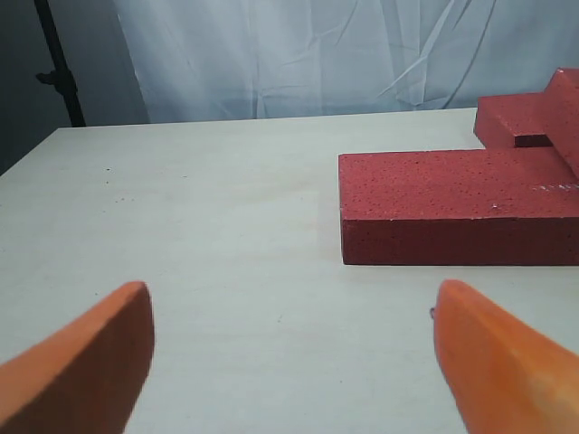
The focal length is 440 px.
Q: From the camera's viewpoint, is the point at (453, 370) closer in than the point at (409, 311)?
A: yes
Q: What is the Euclidean distance between the point at (269, 276) and the point at (409, 311)? [inches] Number only.
A: 5.0
Q: Kindly provide the distance between the point at (177, 193) and the point at (48, 297). [inches] Number only.
A: 7.3
Q: Find the distance between the point at (177, 193) and the camera. [inches] Number only.
A: 21.4
Q: Can you tell how far the point at (269, 276) is from the camera? [inches] Number only.
A: 16.0
